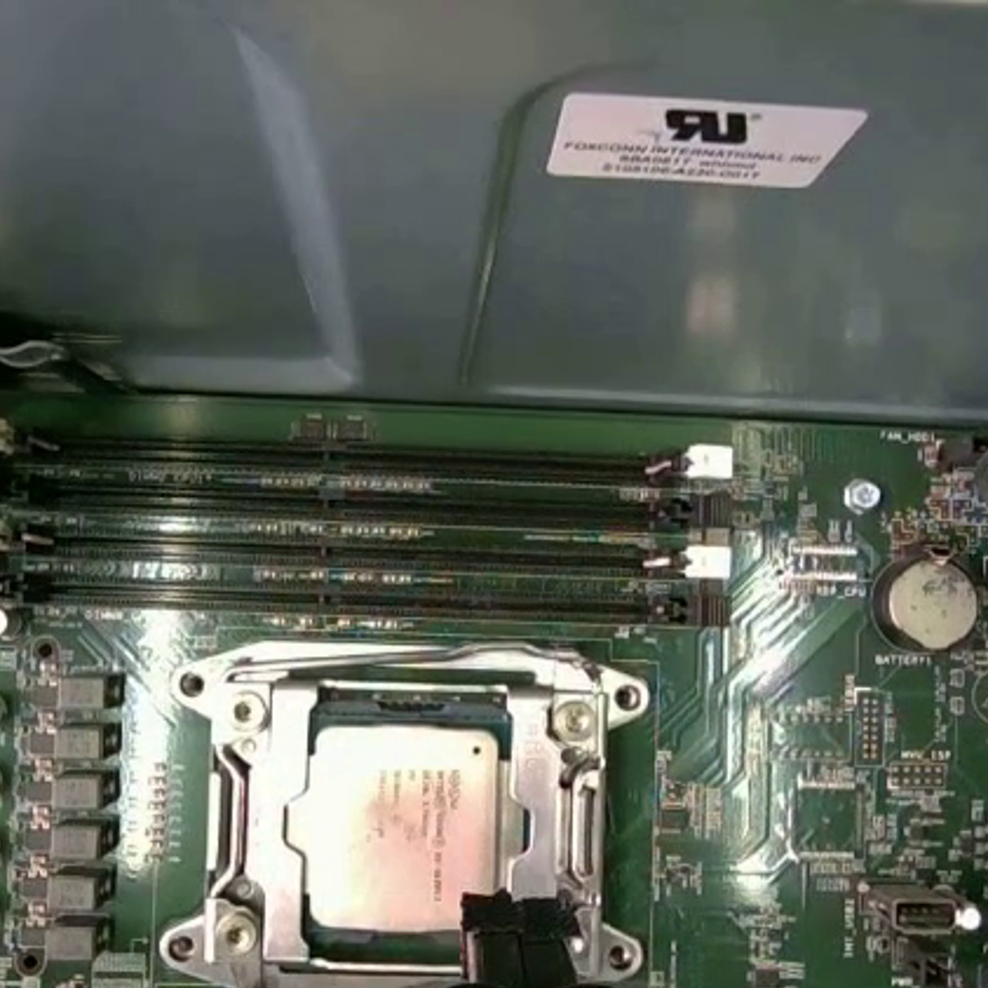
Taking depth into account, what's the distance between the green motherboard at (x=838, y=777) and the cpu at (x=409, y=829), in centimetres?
9.6
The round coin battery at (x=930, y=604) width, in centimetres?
2.3
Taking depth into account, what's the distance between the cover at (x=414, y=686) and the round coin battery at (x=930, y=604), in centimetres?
11.4
